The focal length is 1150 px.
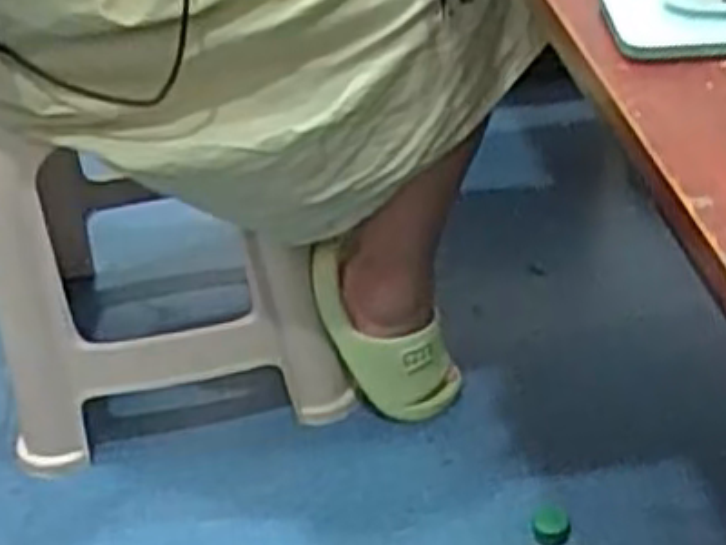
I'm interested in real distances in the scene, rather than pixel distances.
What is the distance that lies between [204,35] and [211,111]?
0.08 m

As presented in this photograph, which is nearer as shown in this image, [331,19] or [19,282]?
[331,19]

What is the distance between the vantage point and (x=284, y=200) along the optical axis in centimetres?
111.9

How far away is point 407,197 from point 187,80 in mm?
237

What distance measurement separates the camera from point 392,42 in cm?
102.8

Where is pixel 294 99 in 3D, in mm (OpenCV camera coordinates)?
(-60, -159, 1074)

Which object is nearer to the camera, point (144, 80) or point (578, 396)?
point (144, 80)

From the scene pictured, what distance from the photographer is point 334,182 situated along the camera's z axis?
110.4 cm

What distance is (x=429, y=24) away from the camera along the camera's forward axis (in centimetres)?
101.3

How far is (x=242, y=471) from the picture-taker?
1.36 m

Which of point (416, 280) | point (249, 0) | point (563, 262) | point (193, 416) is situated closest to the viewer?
point (249, 0)

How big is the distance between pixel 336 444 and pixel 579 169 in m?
0.65

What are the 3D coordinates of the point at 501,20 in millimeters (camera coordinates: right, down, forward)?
(121, -219, 995)

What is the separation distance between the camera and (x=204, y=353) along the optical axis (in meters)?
1.29

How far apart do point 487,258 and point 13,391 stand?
62.3 centimetres

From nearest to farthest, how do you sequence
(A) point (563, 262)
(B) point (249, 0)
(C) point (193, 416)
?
(B) point (249, 0)
(C) point (193, 416)
(A) point (563, 262)

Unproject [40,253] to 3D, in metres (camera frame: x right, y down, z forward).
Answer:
(-0.344, -0.020, 1.306)

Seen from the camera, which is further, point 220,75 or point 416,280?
point 416,280

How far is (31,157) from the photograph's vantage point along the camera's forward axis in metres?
1.17

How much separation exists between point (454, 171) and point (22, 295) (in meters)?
0.54

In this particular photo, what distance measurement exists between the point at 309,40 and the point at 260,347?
409 mm

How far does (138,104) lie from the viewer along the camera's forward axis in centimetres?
106.8

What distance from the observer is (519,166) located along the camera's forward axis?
69.50 inches
